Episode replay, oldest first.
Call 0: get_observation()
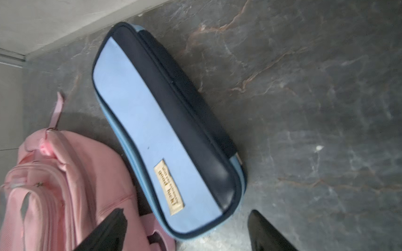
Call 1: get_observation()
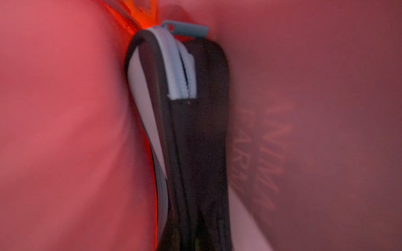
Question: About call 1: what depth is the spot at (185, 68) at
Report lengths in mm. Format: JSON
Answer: {"value_mm": 85}

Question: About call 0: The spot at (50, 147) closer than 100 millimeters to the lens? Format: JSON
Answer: {"value": false}

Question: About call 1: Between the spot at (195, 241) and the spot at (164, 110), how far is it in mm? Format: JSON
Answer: {"value_mm": 60}

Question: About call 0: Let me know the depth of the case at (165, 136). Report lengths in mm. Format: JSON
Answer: {"value_mm": 159}

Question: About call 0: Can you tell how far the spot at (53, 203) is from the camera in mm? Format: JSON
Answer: {"value_mm": 196}

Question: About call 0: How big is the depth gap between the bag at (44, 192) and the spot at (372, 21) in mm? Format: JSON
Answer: {"value_mm": 72}

